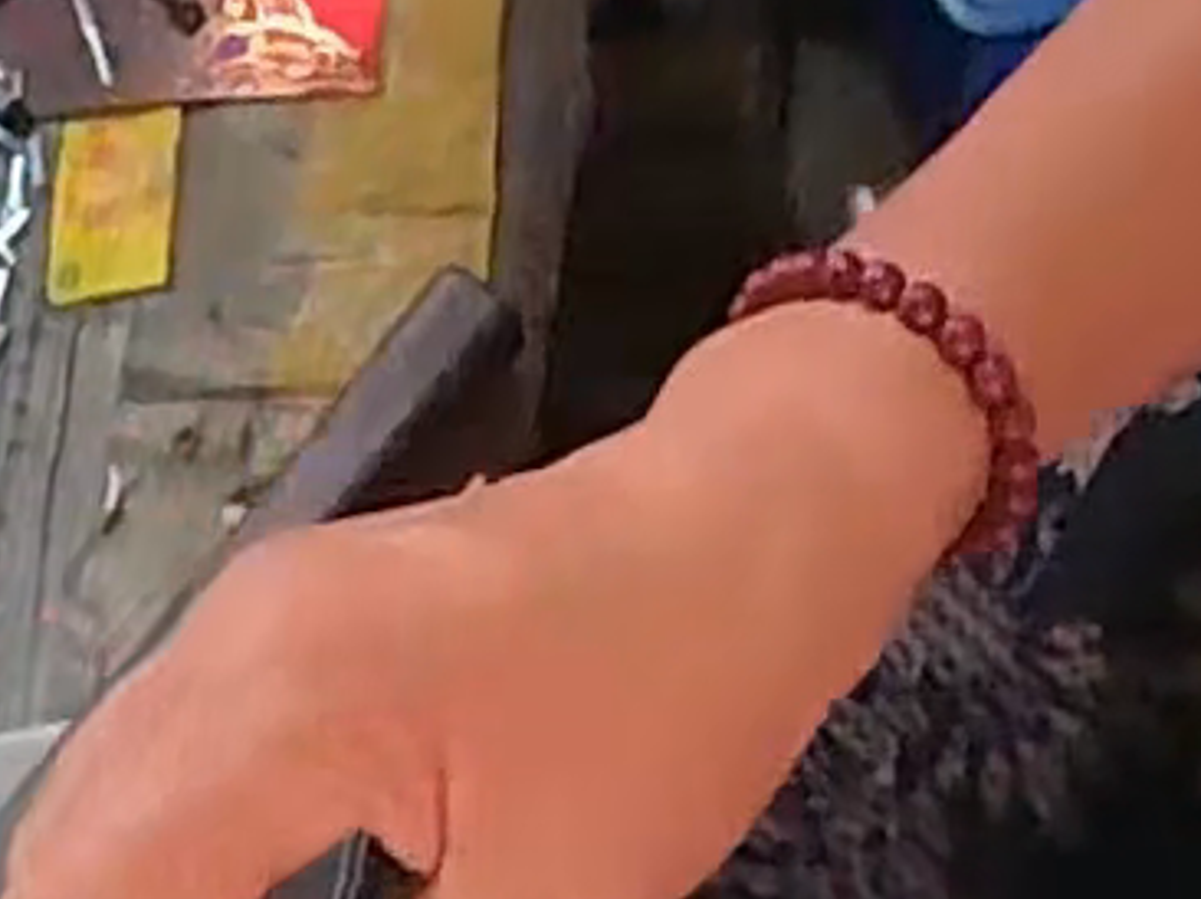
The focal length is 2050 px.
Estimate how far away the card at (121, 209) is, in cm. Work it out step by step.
Opposite edges: (117, 114), (106, 304)
Physical size ≈ 3.9 cm
Size in pixels = √((117 - 106)² + (304 - 114)²) = 190 px
Depth = focal length × physical size / size in pixels = 2050 × 3.9 / 190 = 42.1 cm
